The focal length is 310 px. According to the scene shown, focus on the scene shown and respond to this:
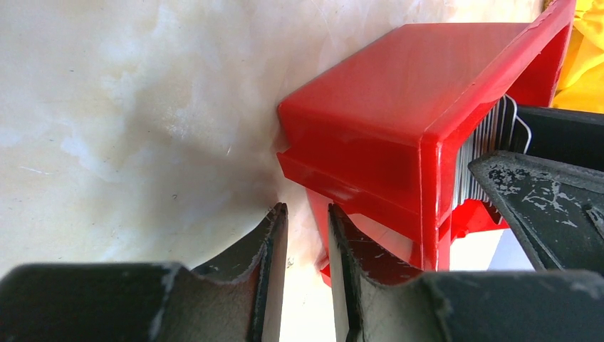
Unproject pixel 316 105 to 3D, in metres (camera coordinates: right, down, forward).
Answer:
(0.004, -0.024, 0.116)

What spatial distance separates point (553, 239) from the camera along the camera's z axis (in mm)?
108

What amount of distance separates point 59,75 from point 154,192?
45mm

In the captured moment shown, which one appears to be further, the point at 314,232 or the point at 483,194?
the point at 314,232

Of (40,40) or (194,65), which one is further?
(194,65)

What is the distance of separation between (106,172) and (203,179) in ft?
0.110

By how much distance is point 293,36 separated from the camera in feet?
0.425

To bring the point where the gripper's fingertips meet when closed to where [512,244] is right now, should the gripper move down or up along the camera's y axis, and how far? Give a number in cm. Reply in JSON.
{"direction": "down", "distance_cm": 14.1}

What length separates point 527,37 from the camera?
0.105m

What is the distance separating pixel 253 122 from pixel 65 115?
0.207 ft

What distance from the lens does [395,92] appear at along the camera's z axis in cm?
10.3

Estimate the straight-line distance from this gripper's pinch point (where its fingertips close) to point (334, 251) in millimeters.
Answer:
31

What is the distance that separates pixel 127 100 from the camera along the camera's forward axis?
3.72 inches

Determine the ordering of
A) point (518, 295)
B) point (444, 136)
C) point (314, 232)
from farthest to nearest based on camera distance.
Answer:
point (314, 232) > point (444, 136) > point (518, 295)

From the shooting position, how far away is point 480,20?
0.251 metres

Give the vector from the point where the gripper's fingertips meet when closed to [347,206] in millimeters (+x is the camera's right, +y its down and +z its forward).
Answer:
(16, -6, -31)

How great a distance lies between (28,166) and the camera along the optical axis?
8.3 cm

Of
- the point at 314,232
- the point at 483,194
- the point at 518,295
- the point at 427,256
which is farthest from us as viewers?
the point at 314,232

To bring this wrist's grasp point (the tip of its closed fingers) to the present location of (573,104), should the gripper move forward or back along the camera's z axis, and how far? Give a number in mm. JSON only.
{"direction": "forward", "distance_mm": 324}

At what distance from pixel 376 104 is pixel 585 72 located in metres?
0.553

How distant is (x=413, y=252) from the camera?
0.107 meters

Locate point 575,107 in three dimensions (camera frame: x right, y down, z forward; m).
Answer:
(0.415, -0.098, 0.470)

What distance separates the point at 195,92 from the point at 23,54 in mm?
45

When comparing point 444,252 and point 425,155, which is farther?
point 444,252

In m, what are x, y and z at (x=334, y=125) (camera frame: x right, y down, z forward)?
(0.009, -0.016, 0.105)

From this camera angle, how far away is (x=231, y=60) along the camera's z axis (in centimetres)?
11.4
